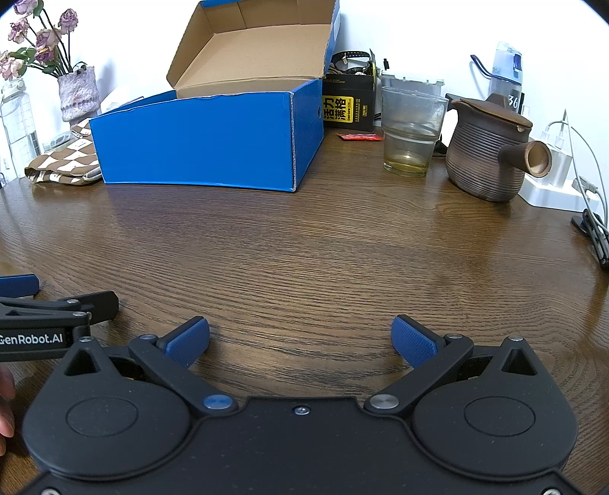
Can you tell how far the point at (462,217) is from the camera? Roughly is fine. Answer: Approximately 0.25 m
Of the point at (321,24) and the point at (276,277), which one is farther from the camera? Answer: The point at (321,24)
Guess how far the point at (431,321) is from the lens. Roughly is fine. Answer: Approximately 0.16 m
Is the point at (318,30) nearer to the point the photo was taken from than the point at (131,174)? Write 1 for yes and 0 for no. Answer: 0
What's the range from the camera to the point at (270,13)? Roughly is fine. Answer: Approximately 0.44 m
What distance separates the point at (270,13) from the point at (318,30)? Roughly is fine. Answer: Approximately 0.12 m
